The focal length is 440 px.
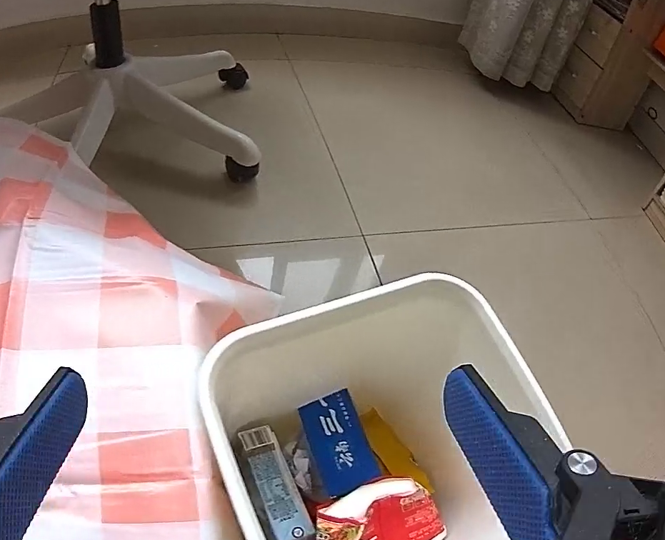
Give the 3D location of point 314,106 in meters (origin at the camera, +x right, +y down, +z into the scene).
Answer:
(-0.033, -0.357, 0.917)

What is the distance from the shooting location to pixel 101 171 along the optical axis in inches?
26.79

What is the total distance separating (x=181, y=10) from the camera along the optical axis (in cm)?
98.4

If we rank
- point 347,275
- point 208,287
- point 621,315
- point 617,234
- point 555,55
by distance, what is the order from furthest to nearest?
point 555,55, point 617,234, point 621,315, point 347,275, point 208,287

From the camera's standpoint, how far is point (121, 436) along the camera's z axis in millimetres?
223

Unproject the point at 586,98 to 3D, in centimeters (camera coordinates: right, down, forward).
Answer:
(80.8, -50.8, 113.1)

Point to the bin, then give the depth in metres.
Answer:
[411, 298], 0.337 metres

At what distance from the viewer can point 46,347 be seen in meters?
0.239

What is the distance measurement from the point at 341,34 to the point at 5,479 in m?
1.337

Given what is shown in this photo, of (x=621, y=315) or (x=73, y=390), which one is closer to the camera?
(x=73, y=390)

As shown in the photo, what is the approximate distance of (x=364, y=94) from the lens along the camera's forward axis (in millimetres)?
988

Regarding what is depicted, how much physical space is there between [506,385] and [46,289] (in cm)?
34.6

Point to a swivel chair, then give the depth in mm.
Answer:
(106, 33), 560 mm

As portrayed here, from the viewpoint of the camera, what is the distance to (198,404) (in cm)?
24.9

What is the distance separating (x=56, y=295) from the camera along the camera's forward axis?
0.260m

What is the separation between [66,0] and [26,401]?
1125 mm

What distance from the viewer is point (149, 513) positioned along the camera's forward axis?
20.1 cm

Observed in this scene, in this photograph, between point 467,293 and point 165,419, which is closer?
point 165,419

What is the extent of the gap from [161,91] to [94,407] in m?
0.572
